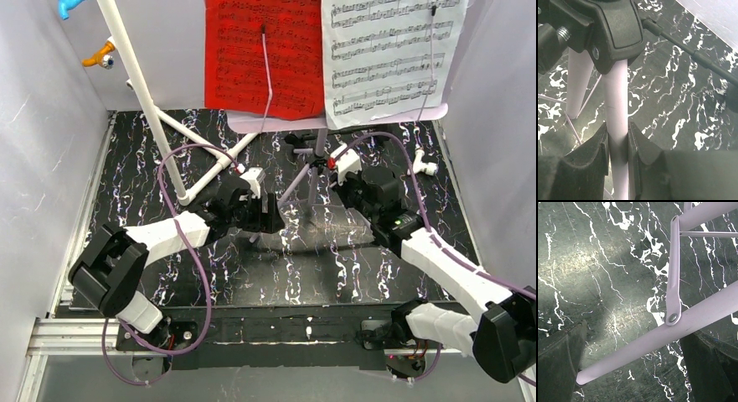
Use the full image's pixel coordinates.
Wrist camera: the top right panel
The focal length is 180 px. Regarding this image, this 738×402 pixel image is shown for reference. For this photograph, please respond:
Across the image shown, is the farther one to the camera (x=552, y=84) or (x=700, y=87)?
(x=700, y=87)

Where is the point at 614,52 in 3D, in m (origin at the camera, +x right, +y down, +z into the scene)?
(-0.011, -0.022, 0.081)

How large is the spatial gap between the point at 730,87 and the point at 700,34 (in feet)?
0.510

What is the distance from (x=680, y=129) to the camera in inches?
14.85

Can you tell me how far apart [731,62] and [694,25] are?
13.8 cm

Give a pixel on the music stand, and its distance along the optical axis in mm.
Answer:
(617, 96), 104 mm

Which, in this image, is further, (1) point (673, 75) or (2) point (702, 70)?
(2) point (702, 70)

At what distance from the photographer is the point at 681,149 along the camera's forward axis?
363 millimetres

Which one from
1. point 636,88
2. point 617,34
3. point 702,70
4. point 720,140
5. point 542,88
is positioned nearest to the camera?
point 617,34

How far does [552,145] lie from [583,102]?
8.9cm

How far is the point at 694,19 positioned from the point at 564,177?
0.541 m

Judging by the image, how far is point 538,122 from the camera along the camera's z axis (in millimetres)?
277

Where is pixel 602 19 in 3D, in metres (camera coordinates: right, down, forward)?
(-0.016, -0.035, 0.077)

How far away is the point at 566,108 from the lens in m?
0.277

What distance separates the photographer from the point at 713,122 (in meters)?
0.414

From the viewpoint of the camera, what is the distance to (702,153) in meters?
0.035

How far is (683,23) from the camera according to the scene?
0.477 meters

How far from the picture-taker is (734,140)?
1.383 ft
